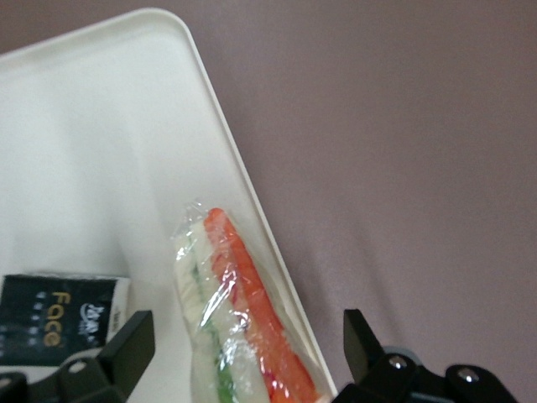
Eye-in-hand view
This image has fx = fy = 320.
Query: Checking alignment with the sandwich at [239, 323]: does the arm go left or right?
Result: left
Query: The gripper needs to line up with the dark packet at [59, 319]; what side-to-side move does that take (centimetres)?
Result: 12.3cm to the left
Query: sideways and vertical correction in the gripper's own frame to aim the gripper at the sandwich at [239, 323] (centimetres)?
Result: 1.1cm to the left / 2.8cm down
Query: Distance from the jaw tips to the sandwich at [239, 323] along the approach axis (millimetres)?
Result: 42mm
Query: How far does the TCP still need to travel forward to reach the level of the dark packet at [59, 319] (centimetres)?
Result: 4.1cm
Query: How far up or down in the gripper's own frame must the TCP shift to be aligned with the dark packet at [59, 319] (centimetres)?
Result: 2.5cm down
